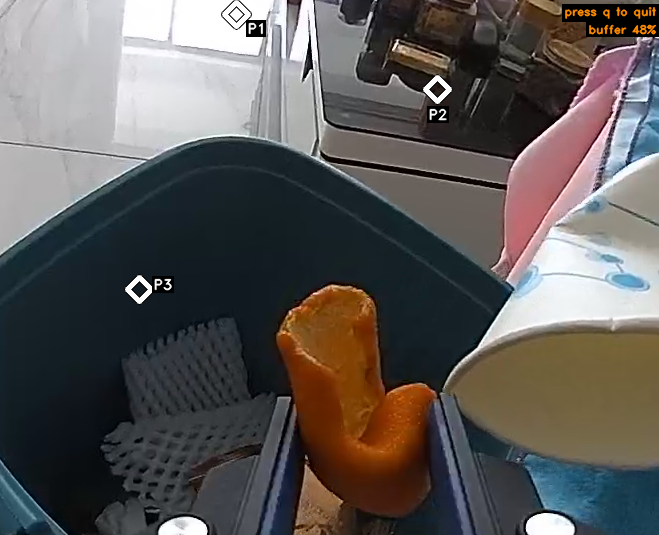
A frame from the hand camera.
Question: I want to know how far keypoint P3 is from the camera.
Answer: 24.7 cm

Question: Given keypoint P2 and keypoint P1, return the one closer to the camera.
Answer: keypoint P2

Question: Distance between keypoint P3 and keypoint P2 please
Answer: 73.5 cm

